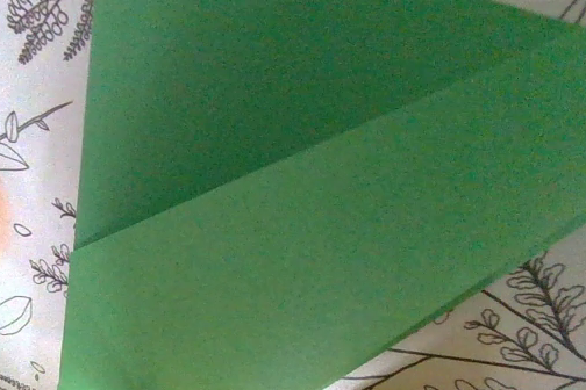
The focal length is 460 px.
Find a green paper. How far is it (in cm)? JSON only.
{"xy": [226, 307], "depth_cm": 8.3}
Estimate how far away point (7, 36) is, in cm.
8.0
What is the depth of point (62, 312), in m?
0.105
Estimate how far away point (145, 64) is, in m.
0.073
